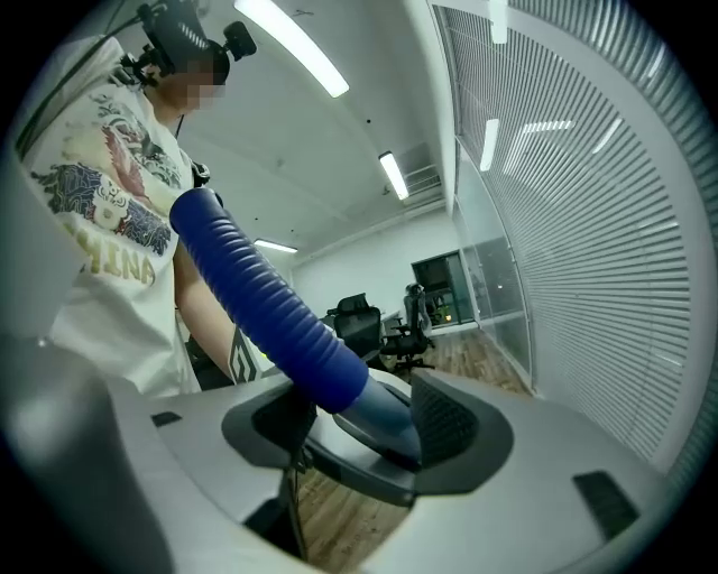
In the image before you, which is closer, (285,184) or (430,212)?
(285,184)

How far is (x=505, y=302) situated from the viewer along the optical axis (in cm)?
151.9

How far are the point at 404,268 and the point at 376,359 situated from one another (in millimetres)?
3231

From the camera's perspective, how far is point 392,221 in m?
4.03

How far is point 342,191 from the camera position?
11.393ft

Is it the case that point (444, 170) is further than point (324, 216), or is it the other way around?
point (324, 216)

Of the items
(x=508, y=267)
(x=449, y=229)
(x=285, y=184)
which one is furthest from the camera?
(x=449, y=229)

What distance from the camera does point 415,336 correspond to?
207.1 centimetres

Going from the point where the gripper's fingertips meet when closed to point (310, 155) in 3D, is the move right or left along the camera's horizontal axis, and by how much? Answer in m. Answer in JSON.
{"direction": "left", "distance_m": 0.883}

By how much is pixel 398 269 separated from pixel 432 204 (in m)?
1.76

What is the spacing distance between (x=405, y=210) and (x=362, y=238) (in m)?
1.36

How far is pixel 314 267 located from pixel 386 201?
2875 mm

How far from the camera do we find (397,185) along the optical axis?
102.59 inches

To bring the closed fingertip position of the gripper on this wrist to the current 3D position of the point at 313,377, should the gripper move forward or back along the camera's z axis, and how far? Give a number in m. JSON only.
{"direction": "back", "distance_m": 0.036}

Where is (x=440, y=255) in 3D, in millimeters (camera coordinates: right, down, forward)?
(1870, -796, 3840)

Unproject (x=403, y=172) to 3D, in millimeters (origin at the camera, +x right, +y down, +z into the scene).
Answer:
(898, -2566, 3271)

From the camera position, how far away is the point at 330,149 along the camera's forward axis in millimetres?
2384

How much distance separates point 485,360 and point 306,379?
8.797 ft

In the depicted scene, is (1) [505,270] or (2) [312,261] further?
(2) [312,261]

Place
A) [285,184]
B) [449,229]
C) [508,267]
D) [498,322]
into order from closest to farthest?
[508,267]
[498,322]
[285,184]
[449,229]

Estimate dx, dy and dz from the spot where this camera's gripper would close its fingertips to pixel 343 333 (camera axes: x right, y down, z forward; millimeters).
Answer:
(-182, 407, 1564)

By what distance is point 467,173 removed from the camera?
1.47 meters

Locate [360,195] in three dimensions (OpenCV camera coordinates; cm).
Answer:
(-4.7, -221.4, 376.4)

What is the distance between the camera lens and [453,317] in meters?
3.99

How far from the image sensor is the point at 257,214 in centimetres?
328.8

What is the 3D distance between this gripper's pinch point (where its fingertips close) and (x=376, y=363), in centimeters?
130.9

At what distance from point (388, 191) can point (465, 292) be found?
2.95m
